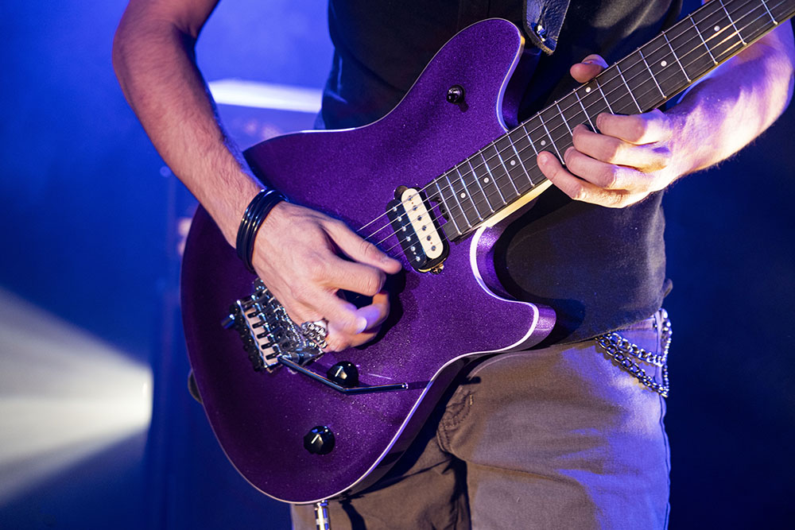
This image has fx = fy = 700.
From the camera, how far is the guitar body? around 23.4 inches
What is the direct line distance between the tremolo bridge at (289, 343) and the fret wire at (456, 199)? around 7.8 inches
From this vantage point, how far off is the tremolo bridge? around 24.8 inches
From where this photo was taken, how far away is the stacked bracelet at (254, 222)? around 24.3 inches
